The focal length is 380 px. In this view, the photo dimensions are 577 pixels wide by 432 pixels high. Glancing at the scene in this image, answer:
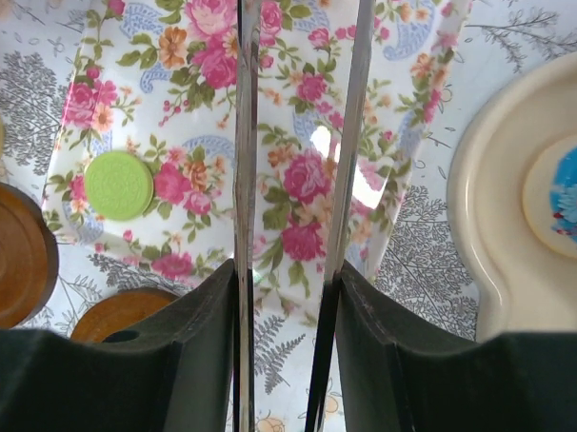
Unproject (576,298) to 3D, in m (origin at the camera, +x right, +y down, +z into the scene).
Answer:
(0.169, 0.048, 0.216)

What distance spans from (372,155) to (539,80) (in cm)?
9.8

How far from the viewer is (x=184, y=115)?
242 mm

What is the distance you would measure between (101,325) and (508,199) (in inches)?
10.69

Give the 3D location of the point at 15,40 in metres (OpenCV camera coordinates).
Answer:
(-0.188, -0.121, 0.258)

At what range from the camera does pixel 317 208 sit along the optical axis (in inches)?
9.28

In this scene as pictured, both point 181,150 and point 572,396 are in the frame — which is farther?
point 181,150

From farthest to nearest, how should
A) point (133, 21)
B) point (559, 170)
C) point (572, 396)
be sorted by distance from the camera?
point (133, 21), point (559, 170), point (572, 396)

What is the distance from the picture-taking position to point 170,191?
246mm

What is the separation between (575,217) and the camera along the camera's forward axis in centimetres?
18.4

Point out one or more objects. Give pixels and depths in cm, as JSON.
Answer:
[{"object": "tray", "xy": [300, 177], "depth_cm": 23.5}, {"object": "green disc", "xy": [119, 186], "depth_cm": 24.7}]

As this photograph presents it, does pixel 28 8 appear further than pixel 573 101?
Yes

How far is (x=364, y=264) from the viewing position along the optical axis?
0.237 m

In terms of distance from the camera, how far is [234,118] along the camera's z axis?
237mm

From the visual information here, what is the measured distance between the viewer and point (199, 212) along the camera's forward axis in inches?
9.68

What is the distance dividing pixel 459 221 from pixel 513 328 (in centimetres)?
7.2

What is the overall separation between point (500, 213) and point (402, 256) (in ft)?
0.205

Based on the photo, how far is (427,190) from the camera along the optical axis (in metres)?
0.230
